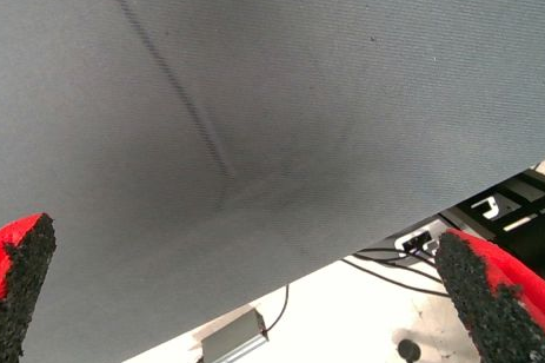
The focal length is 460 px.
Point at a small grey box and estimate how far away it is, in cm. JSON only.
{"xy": [245, 335], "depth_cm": 134.6}
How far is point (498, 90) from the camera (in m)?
0.179
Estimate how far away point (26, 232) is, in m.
0.085
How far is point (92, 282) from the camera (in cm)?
19.7
